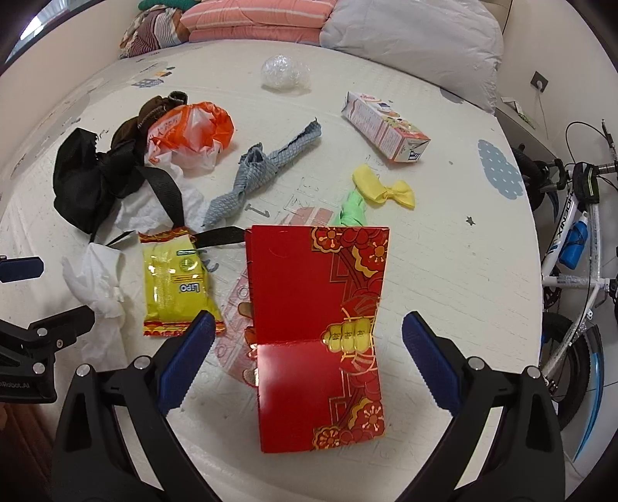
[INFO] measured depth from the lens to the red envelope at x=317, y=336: 15.8 cm
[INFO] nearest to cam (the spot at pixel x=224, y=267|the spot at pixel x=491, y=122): the spot at pixel x=224, y=267
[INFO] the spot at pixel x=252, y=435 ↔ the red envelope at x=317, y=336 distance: 8.9 cm
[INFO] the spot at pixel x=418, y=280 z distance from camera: 19.0 cm
